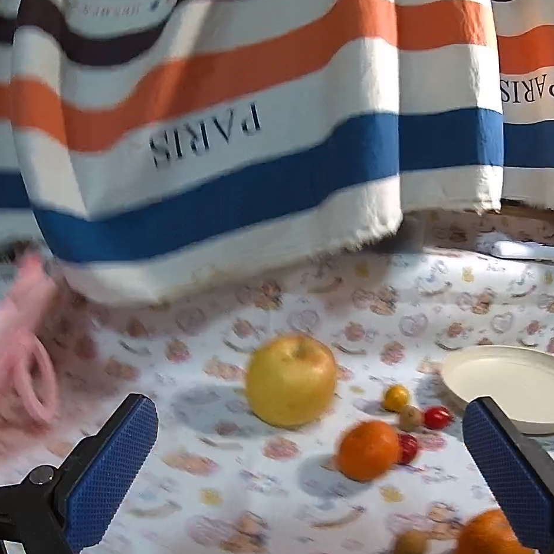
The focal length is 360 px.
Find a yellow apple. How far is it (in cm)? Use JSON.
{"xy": [291, 373], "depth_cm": 30.4}
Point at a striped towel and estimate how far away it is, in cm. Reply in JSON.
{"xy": [186, 94], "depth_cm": 32.0}
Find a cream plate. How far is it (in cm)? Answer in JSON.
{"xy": [546, 394], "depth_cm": 34.1}
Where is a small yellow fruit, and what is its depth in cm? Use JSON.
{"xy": [409, 552], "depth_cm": 15.9}
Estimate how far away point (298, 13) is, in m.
0.308
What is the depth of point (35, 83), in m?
0.264
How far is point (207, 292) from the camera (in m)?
0.400
